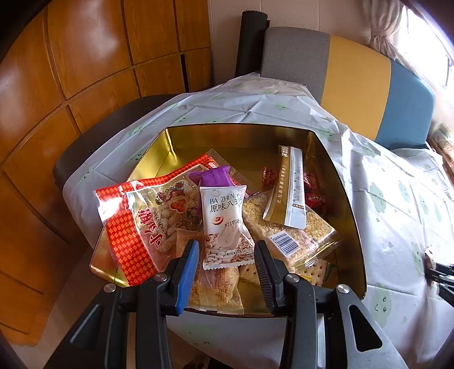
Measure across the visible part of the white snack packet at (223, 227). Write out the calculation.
True size ~ 3.9 cm
Endpoints: (204, 228), (245, 226)
Size in the image = sqrt((245 - 204)**2 + (228 - 226)**2) = 41 px
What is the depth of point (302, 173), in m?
0.220
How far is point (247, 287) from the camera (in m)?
0.162
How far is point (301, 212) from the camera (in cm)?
17.3
